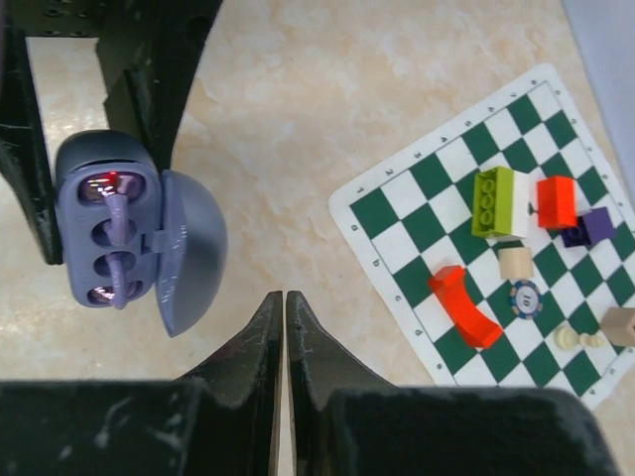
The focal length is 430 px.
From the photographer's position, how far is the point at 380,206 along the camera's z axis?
39.8 centimetres

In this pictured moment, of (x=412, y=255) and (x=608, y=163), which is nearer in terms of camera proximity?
(x=412, y=255)

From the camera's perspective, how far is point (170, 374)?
0.32 meters

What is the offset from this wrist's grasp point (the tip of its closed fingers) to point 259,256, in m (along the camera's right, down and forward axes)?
(-0.037, -0.006, 0.204)

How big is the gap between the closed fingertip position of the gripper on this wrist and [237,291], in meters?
0.20

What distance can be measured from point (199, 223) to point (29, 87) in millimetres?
53

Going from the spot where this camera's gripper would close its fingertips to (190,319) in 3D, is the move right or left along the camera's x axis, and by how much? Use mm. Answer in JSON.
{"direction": "left", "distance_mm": 30}

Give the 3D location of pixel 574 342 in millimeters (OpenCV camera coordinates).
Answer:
(261, 106, 444)

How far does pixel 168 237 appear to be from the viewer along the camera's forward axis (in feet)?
0.39

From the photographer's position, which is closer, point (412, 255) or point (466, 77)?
point (412, 255)

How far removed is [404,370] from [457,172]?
200 mm

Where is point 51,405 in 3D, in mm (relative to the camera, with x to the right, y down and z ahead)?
(-20, 13, 31)

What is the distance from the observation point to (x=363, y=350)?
37.4 centimetres

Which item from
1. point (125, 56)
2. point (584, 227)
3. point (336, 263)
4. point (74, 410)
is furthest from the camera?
point (584, 227)

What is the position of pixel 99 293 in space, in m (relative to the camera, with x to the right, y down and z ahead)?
(-0.071, 0.018, 0.137)

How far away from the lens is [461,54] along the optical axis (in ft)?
1.51

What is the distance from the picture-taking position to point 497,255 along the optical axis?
438mm

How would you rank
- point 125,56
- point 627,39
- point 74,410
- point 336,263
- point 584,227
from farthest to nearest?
point 627,39
point 584,227
point 336,263
point 125,56
point 74,410

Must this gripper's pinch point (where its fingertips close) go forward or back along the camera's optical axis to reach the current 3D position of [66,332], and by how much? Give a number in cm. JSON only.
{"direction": "forward", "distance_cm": 14.7}

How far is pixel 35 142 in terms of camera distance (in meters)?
0.11

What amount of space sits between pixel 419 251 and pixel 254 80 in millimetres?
214

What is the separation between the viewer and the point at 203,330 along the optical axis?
32.9 cm

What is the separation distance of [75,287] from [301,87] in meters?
0.30

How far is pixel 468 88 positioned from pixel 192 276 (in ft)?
1.38

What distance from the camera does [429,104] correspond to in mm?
435

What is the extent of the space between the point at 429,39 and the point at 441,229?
7.82 inches

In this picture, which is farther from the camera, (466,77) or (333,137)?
(466,77)
